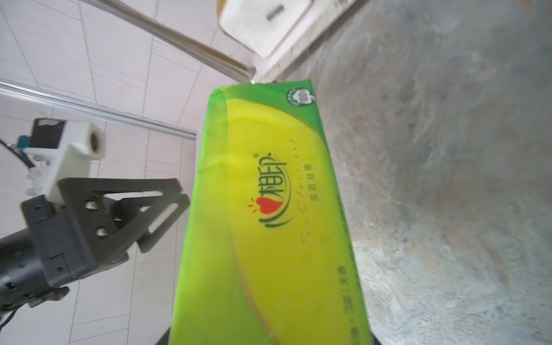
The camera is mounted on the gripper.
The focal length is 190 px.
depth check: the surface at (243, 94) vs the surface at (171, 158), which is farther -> the surface at (171, 158)
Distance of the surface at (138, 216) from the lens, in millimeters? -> 174 millimeters
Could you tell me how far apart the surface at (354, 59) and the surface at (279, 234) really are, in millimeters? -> 238 millimeters
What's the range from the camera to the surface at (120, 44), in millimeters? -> 489 millimeters
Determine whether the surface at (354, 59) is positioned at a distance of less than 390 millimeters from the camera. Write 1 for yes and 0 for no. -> 1
